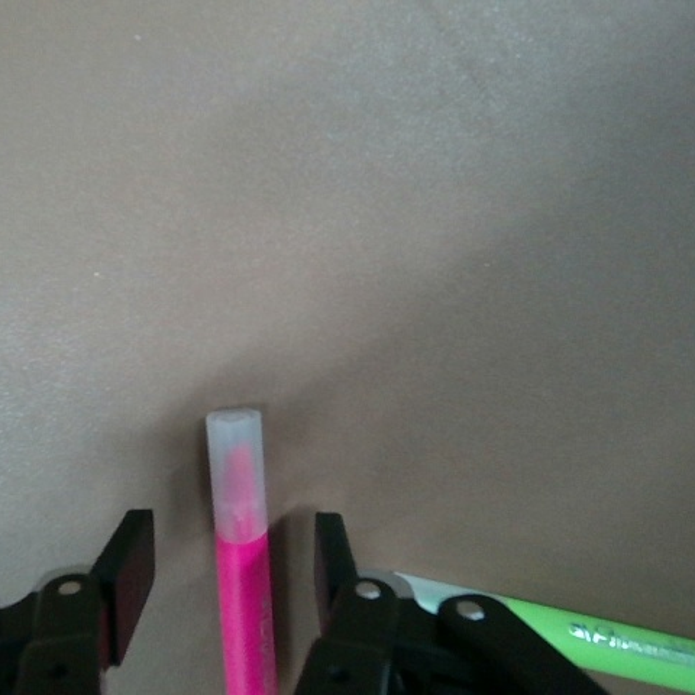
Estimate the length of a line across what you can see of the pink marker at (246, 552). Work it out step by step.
Physical size ~ 1.5 cm
Endpoints: (218, 554), (268, 551)
Size in pixels = sqrt((268 - 218)**2 + (554 - 551)**2) = 50 px
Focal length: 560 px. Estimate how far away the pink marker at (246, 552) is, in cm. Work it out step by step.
Depth = focal length * physical size / size in pixels = 560 * 1.5 / 50 = 16.8 cm
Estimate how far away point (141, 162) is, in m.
0.15
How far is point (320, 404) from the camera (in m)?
0.17
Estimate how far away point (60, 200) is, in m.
0.16
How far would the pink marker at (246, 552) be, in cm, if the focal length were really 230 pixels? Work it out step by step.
Depth = focal length * physical size / size in pixels = 230 * 1.5 / 50 = 6.9 cm
